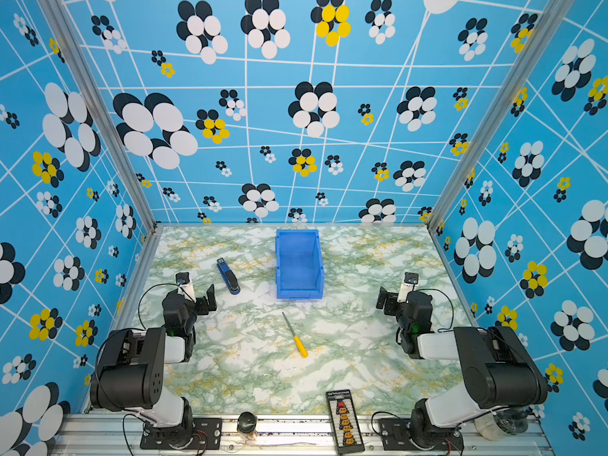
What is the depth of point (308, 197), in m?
1.162
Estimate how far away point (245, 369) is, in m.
0.859
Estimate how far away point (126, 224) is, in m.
1.083
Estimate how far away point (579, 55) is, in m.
0.664
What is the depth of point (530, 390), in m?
0.445
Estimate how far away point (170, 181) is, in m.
1.098
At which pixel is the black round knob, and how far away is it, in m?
(247, 421), 0.681 m
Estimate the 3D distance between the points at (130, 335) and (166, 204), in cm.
76.4
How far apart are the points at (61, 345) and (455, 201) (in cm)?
135.6
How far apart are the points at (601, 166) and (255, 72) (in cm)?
83.7
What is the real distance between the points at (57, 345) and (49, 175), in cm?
42.4
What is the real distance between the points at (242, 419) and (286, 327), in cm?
32.0
